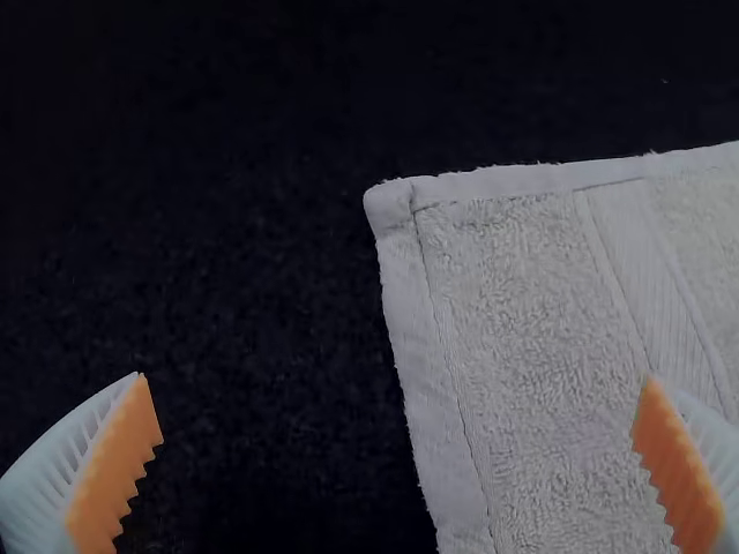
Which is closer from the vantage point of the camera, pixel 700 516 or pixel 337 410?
pixel 700 516

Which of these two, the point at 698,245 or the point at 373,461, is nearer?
the point at 373,461

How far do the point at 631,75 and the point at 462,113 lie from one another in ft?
0.224

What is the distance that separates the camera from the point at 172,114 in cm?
18.2

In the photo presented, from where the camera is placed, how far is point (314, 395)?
0.150 metres

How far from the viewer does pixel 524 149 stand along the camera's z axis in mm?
183

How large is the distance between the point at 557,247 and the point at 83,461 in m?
0.129

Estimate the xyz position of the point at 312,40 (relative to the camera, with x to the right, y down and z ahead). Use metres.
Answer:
(-0.030, -0.083, 0.197)

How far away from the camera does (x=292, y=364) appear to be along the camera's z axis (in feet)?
0.501

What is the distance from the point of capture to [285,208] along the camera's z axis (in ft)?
0.557

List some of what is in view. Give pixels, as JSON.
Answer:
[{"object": "smooth woven band", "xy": [652, 266]}]

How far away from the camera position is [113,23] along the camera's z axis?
19.9 cm

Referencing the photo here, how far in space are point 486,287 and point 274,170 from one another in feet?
0.223

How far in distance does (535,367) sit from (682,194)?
7.8cm

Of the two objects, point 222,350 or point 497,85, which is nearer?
point 222,350

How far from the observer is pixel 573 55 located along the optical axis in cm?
20.3

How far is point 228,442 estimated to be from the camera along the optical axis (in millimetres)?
144

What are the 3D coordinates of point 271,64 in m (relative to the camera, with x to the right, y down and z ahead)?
(-0.043, -0.073, 0.191)
